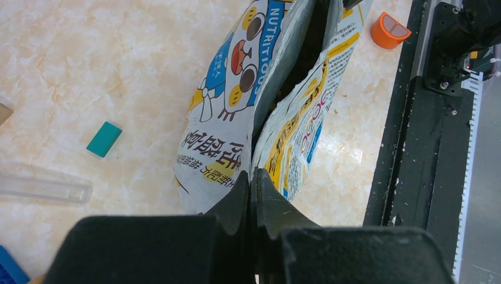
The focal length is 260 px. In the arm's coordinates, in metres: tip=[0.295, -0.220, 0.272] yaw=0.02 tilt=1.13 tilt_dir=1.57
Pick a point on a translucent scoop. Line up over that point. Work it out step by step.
Translucent scoop: at (21, 186)
Going straight down, the gripper lands at: (254, 175)
Error right in the picture ≈ -0.326 m
Error up in the picture ≈ 0.011 m (as if seen from straight overhead; perspective puts the point's pixel below the landing spot)
Picture right, in the arm's axes = (cos(yaw), sin(yaw)) = (cos(0.02), sin(0.02)) = (1.000, 0.020)
Picture up, in the arm's axes = (-sin(yaw), cos(yaw)) = (-0.020, 1.000)
Move = error right × picture right + error up × picture up = -0.326 × (1.000, 0.020) + 0.011 × (-0.020, 1.000) = (-0.326, 0.004) m
Goal = tip + move = (0.295, -0.220) + (-0.326, 0.004) = (-0.031, -0.216) m
Length of the move = √((-0.326)² + 0.004²) = 0.326 m
Lined up already (within 0.02 m)? 0.326 ≥ 0.02, so no
